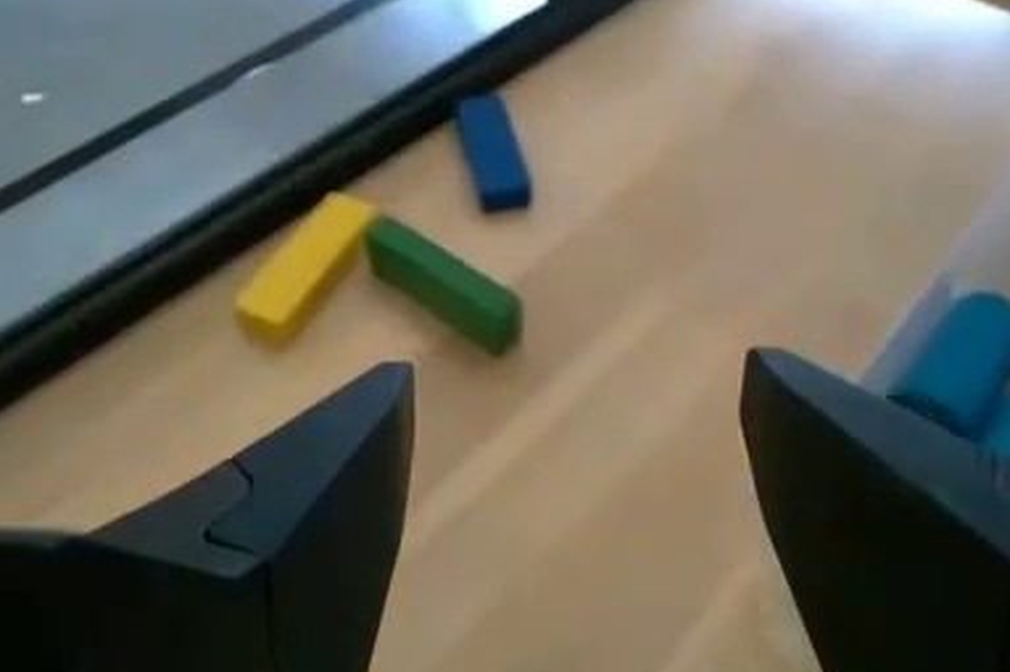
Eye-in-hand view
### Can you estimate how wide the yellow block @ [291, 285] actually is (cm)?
3.0 cm

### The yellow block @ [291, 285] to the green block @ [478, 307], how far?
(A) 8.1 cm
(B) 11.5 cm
(A)

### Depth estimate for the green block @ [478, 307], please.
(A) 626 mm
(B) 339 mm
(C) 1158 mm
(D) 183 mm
(B)

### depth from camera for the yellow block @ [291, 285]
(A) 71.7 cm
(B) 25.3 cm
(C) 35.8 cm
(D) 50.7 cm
(C)

